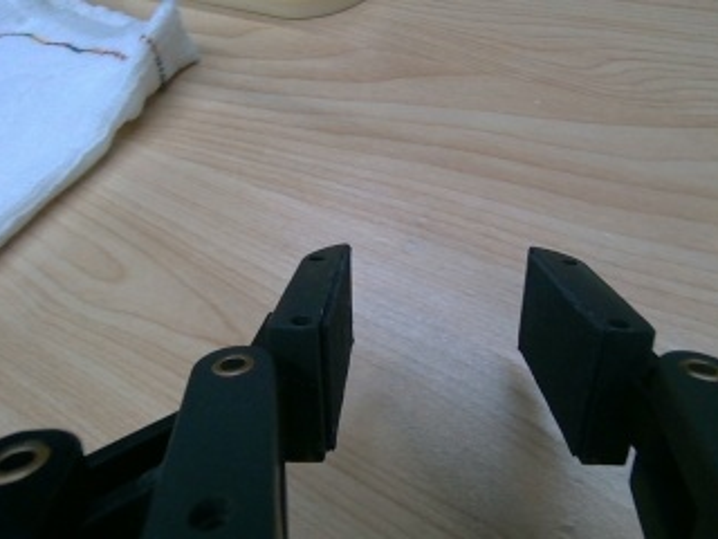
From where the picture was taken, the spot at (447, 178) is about 154 millimeters away.
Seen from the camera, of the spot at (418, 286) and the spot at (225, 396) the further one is the spot at (418, 286).
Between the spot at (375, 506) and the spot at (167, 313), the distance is 78 millimeters.
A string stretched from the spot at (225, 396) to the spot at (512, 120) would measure 142 millimeters.
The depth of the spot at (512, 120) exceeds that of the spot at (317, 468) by 56 millimeters.
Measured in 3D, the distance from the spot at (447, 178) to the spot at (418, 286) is 42 millimeters.
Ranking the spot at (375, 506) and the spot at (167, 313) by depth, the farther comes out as the spot at (167, 313).
